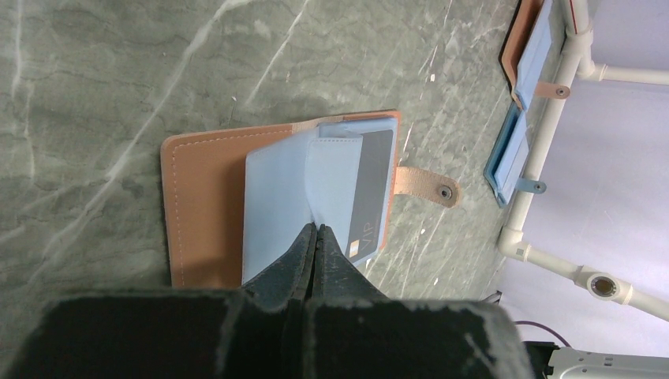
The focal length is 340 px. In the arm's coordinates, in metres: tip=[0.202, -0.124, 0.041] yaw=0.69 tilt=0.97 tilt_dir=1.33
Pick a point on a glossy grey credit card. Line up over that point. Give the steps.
Glossy grey credit card: at (377, 140)
Spot straight below the gripper: (292, 219)
Error right in the image ≈ 0.069 m
Error up in the image ≈ 0.026 m
Image right, in the arm's axes = (cos(yaw), sin(yaw)) = (cos(0.69), sin(0.69)) = (0.771, 0.637)
Image up, in the arm's axes = (-sin(yaw), cos(yaw)) = (-0.637, 0.771)
Move = error right × image right + error up × image up = 0.069 × (0.771, 0.637) + 0.026 × (-0.637, 0.771) = (0.037, 0.064) m
Goal = tip + move = (0.202, -0.124) + (0.037, 0.064) = (0.239, -0.060) m
Distance to move = √(0.037² + 0.064²) = 0.074 m
Lined up already (within 0.02 m)? 0.074 ≥ 0.02, so no
